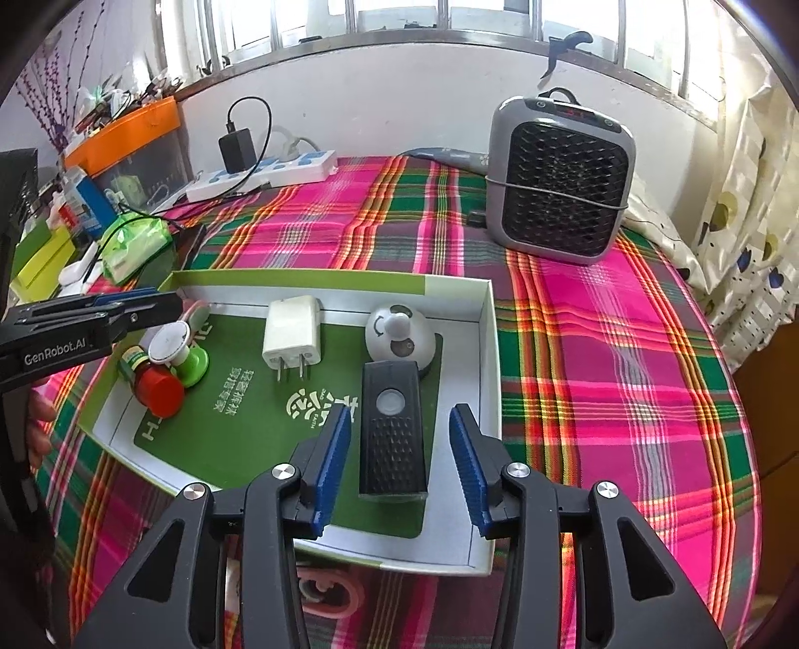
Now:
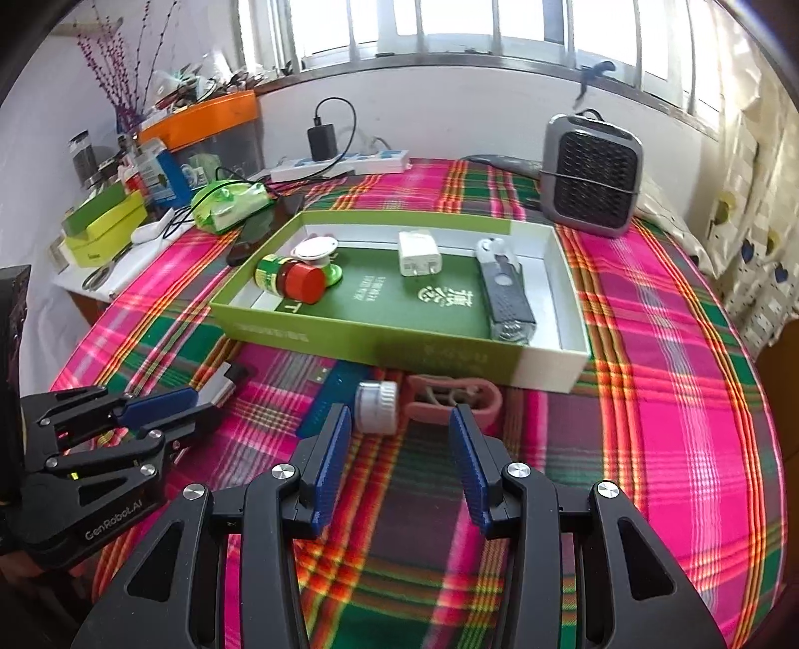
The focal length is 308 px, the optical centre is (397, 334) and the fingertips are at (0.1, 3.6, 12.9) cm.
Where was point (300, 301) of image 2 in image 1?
[159, 416]
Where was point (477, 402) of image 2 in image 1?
[323, 604]
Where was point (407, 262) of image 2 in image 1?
[273, 356]
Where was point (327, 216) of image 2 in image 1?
[202, 276]
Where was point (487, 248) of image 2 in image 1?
[380, 330]
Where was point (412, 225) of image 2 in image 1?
[295, 287]
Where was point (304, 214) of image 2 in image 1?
[183, 269]
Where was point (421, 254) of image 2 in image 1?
[290, 346]
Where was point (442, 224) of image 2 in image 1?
[333, 284]
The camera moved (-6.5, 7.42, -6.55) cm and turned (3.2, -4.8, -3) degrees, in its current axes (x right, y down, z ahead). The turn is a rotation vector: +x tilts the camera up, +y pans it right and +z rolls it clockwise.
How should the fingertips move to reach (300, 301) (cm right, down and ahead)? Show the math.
In image 1: (159, 416)
Lens distortion: too large to triangulate
Depth by eye ~ 21.9 cm
Right of the camera ~ -7.2 cm
Down from the camera ~ -2.5 cm
Offset = (right, down, depth) - fingertips = (-7.2, -2.5, 21.9) - (0.1, 3.6, 12.9) = (-7.3, -6.1, 9.0) cm
Would closing now pinch that exact spot? no
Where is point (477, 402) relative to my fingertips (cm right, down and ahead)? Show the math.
In image 1: (323, 604)
Lens distortion: too large to triangulate
Depth by eye ~ 15.0 cm
Right of the camera ~ 4.1 cm
Down from the camera ~ 3.4 cm
Offset = (right, down, depth) - fingertips = (4.1, 3.4, 15.0) - (0.1, 3.6, 12.9) = (4.0, -0.2, 2.1) cm
Would closing now pinch that exact spot? no
